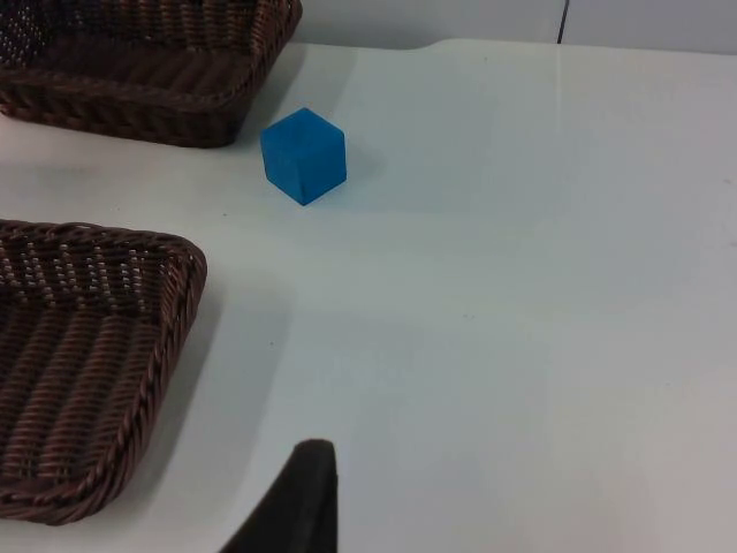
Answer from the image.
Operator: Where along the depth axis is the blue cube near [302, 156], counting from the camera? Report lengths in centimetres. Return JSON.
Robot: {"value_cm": 53.8}
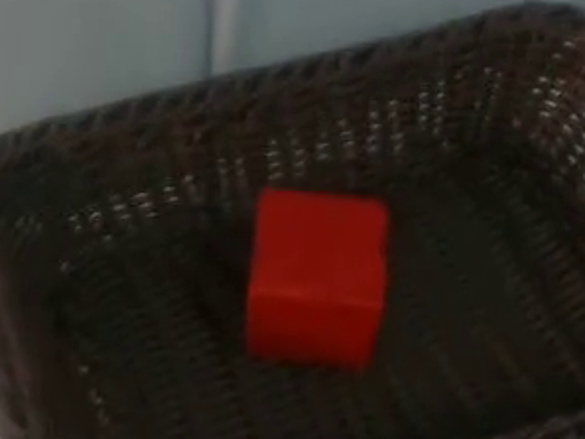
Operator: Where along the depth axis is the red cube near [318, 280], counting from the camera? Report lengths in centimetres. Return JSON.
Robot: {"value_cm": 44.6}
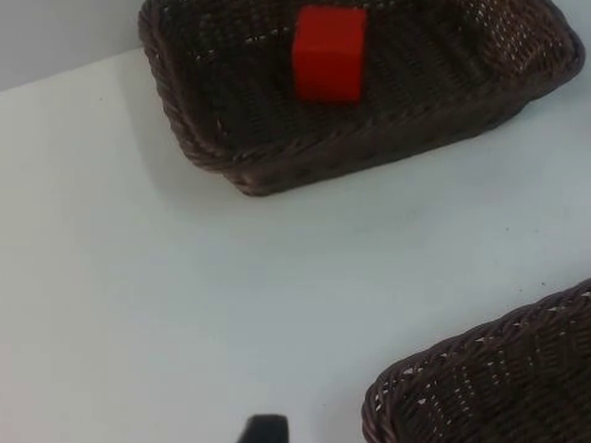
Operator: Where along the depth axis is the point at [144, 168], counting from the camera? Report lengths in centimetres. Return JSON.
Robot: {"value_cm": 57.8}
